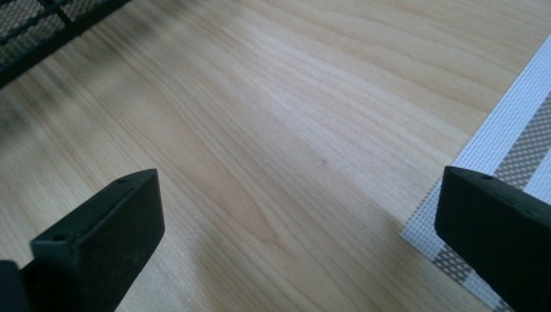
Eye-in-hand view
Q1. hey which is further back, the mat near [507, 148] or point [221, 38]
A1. point [221, 38]

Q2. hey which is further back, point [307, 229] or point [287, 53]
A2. point [287, 53]

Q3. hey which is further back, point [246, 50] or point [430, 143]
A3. point [246, 50]

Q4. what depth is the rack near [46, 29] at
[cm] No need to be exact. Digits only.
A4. 12

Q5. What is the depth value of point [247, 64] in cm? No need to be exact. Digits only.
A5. 15

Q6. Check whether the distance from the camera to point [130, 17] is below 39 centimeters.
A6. yes

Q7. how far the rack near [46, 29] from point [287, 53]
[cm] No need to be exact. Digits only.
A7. 11

